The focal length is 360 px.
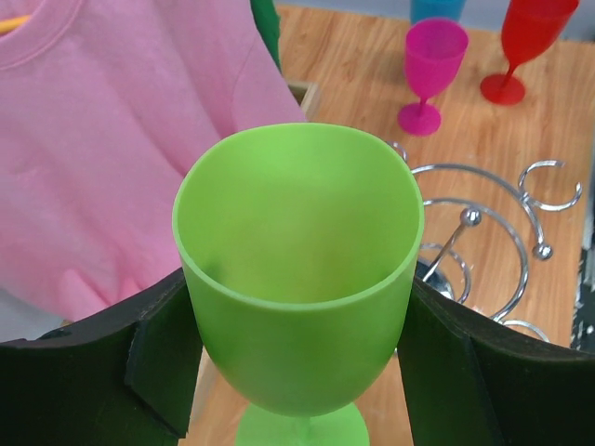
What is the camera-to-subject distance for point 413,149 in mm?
623

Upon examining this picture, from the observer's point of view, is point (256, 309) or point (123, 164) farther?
point (123, 164)

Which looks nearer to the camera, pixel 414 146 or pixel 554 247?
pixel 554 247

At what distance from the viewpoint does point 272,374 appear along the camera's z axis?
9.7 cm

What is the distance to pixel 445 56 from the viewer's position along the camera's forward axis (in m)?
0.53

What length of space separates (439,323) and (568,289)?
532mm

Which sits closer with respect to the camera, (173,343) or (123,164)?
(173,343)

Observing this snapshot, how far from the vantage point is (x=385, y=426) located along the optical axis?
47.0 centimetres

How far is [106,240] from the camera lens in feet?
1.55

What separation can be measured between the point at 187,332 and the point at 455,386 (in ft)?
0.26

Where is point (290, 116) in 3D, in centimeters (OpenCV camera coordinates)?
(-1.3, -11.4, 37.6)

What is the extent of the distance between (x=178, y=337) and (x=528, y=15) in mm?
600

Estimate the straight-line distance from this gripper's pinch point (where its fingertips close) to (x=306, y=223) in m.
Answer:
0.02

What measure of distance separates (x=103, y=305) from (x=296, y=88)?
47.3cm

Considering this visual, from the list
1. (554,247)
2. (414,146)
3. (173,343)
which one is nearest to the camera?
(173,343)

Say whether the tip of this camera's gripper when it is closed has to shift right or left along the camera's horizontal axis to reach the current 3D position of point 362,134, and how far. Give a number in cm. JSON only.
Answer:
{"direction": "right", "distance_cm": 2.2}

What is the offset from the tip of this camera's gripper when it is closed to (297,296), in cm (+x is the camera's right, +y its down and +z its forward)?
(-0.2, 1.5, 2.5)

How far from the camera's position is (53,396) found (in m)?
0.06

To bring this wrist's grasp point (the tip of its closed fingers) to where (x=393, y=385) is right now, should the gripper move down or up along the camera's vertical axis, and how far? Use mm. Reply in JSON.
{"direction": "down", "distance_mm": 196}

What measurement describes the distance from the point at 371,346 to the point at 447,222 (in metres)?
0.51

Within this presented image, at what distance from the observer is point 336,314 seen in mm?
79

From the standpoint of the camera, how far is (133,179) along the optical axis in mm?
386

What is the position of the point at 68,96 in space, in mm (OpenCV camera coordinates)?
(-188, -104, 287)

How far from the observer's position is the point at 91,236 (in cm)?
44.3

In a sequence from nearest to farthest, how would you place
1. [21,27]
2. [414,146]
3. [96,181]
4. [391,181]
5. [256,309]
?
[256,309] < [391,181] < [21,27] < [96,181] < [414,146]

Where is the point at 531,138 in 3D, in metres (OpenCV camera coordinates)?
(0.380, -0.146, 0.598)

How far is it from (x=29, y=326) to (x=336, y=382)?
623mm
